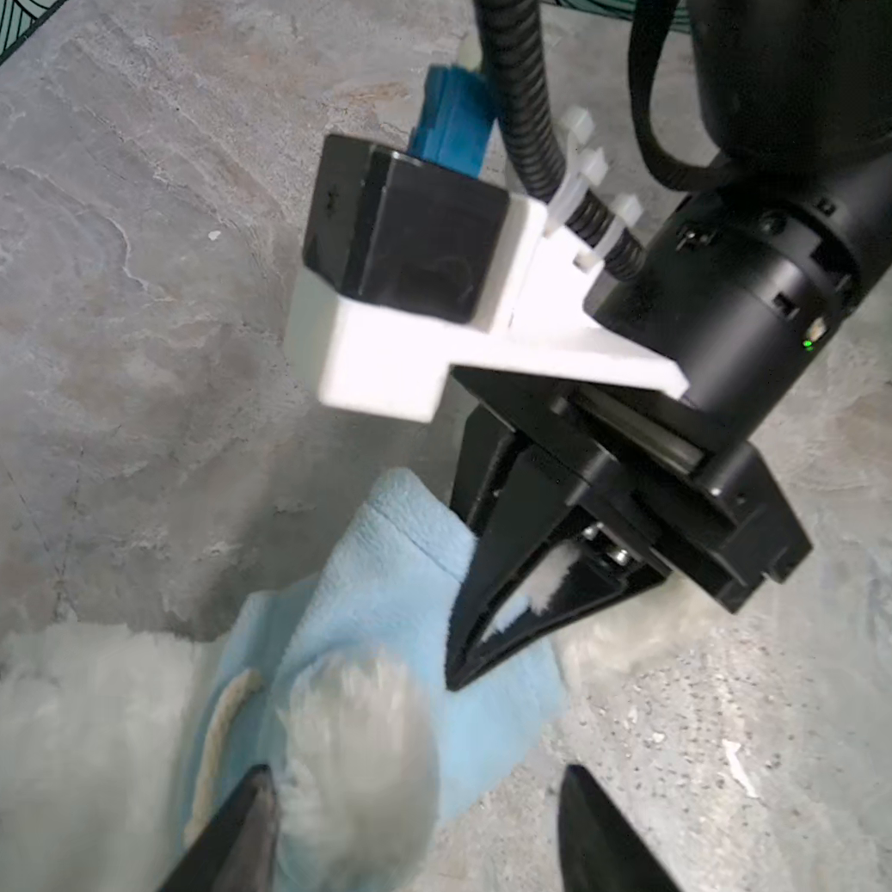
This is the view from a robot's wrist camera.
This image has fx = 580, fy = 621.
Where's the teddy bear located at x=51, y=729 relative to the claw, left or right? left
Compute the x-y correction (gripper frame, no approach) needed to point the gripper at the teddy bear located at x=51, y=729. left by 10.5 centimetres, down by 5.4 centimetres
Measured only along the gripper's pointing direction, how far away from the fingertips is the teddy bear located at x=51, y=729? 5.7 centimetres
